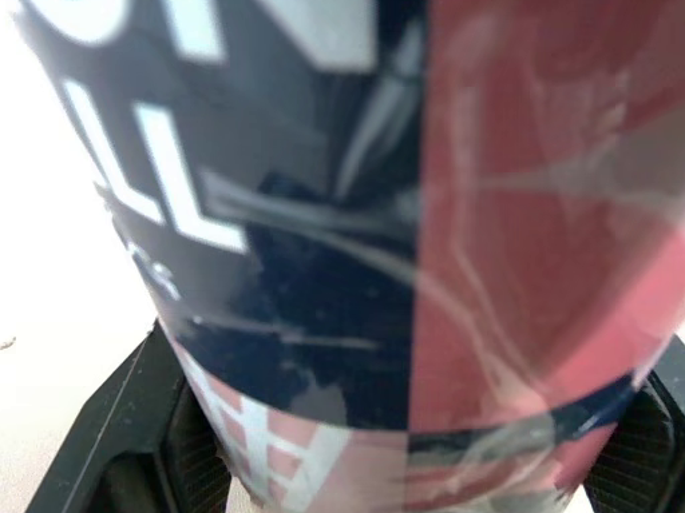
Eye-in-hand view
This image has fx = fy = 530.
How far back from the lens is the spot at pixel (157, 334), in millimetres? 75 millimetres.
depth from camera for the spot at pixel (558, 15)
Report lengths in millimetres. Estimated at 30 millimetres.
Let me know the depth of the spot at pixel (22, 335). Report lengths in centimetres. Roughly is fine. It's roughly 12 centimetres from the lens.
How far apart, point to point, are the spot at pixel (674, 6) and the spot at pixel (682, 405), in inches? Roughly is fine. About 2 inches.
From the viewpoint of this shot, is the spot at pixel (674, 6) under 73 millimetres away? yes
